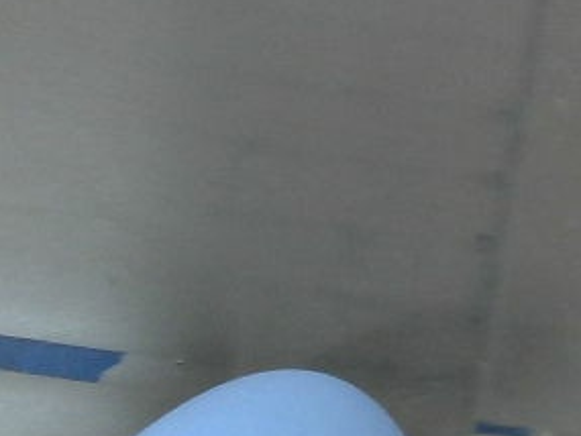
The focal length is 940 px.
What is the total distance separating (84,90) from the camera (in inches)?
11.26

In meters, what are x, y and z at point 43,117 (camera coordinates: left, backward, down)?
(0.070, -0.287, -0.029)

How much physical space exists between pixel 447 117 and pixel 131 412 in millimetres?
128

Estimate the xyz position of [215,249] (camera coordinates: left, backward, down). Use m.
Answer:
(0.022, -0.283, 0.009)

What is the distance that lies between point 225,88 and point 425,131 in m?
0.059

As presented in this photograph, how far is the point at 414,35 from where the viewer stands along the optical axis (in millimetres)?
280

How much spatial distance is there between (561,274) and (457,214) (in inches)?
1.42

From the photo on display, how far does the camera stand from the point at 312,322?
28.0 cm

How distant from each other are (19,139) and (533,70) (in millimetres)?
151

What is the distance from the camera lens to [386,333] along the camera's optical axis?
10.96 inches

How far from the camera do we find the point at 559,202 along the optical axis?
276 mm

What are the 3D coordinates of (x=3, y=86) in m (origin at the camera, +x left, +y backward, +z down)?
(0.082, -0.288, -0.037)

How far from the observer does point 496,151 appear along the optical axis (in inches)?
10.92

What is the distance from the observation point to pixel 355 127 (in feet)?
0.920

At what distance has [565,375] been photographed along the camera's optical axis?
0.274m

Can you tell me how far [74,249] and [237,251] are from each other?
4.7 centimetres

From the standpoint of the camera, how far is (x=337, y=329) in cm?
28.0

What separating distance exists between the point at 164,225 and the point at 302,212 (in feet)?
0.133
